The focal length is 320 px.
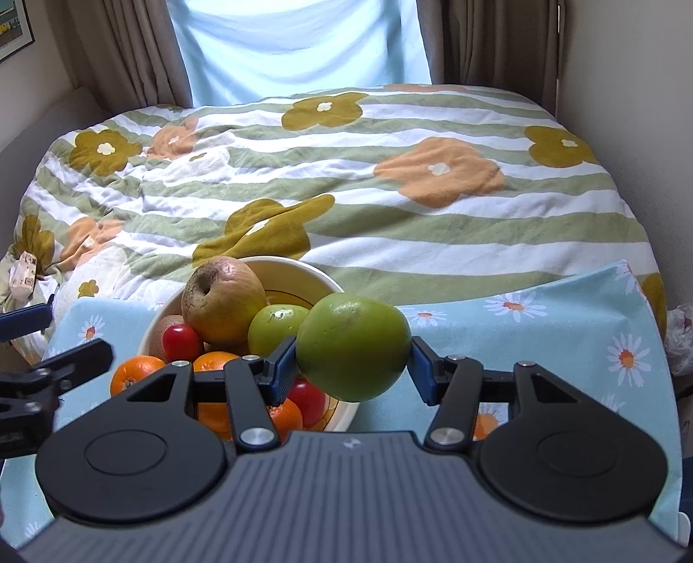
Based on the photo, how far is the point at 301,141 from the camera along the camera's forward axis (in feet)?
2.711

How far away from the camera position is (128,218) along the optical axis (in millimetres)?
775

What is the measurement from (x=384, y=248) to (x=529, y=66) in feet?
3.536

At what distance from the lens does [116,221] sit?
0.773m

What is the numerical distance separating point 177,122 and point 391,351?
4.425 feet

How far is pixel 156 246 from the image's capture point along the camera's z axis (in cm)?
66.4

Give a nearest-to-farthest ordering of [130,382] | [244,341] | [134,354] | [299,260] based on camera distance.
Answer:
[130,382]
[244,341]
[134,354]
[299,260]

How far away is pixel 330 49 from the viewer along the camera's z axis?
45.58 inches

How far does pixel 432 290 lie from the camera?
487mm

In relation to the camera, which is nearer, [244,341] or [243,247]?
[244,341]

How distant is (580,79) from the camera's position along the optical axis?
761 mm

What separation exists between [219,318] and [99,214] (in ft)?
3.071

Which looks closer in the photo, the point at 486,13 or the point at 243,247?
the point at 243,247

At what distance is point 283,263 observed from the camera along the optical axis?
273mm

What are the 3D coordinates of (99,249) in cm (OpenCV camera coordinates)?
(-67.9, -4.5, 68.0)

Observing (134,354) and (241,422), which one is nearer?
(241,422)

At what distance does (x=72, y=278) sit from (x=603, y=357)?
3.323 ft

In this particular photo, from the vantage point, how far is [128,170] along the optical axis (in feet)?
2.940

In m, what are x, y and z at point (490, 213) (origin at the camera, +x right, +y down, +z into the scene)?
(0.267, -0.100, 0.570)

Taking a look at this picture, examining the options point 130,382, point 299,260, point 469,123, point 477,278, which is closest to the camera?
point 130,382

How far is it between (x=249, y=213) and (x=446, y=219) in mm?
410

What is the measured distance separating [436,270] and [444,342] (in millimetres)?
279

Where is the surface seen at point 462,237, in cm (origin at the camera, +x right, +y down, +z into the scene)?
(19.7, -4.9, 54.6)
